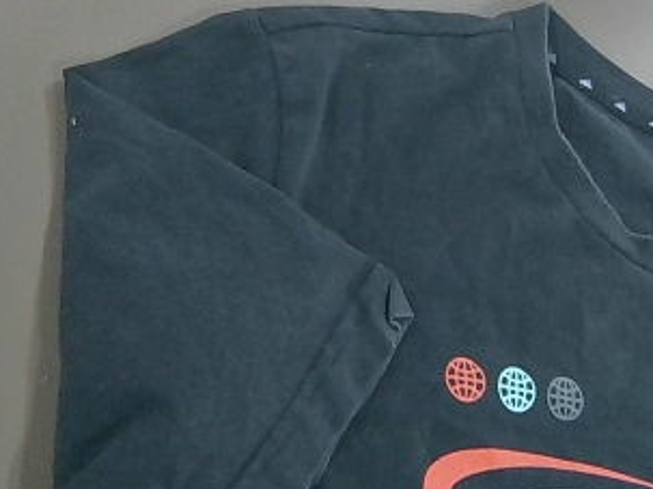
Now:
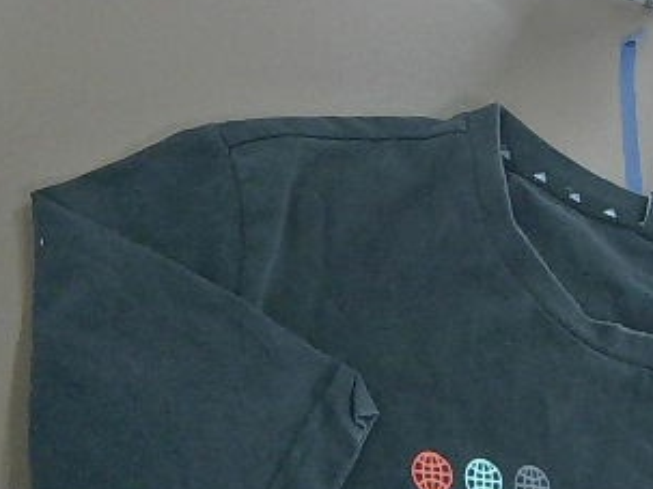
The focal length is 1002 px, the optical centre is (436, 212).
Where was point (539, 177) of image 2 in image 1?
[585, 84]
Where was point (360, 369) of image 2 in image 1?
[396, 270]
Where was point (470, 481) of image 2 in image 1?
[504, 389]
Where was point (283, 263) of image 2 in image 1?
[321, 158]
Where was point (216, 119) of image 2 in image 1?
[255, 4]
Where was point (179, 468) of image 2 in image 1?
[211, 360]
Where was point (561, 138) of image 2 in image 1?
[609, 45]
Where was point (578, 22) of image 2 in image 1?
out of view
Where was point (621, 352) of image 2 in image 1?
out of view
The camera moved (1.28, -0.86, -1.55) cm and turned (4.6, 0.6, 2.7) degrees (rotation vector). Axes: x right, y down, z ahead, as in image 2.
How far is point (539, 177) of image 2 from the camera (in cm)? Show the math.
In image 1: (585, 84)
Lens distortion: small
Corrected for the turn = (585, 84) rotated by (-4.6, -0.6, -2.7) degrees = (569, 159)
Parallax in x = 569 - 539 = 30 px
Pixels from centre = 569 - 436 = 133 px
Depth = (focal length * move right - pixels from centre * move ahead) / parallax = (1002 * 1.28 - 133 * (-1.55)) / 30 = (1282.56 - (-206.15)) / 30 = 1488.71 / 30 = 49.6 cm
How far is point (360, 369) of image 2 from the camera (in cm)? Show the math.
In image 1: (396, 270)
Lens distortion: small
Corrected for the turn = (396, 270) rotated by (-4.6, -0.6, -2.7) degrees = (390, 353)
Parallax in x = 390 - 360 = 30 px
Pixels from centre = 390 - 436 = -46 px
Depth = (focal length * move right - pixels from centre * move ahead) / parallax = (1002 * 1.28 - (-46) * (-1.55)) / 30 = (1282.56 - 71.3) / 30 = 1211.26 / 30 = 40.4 cm
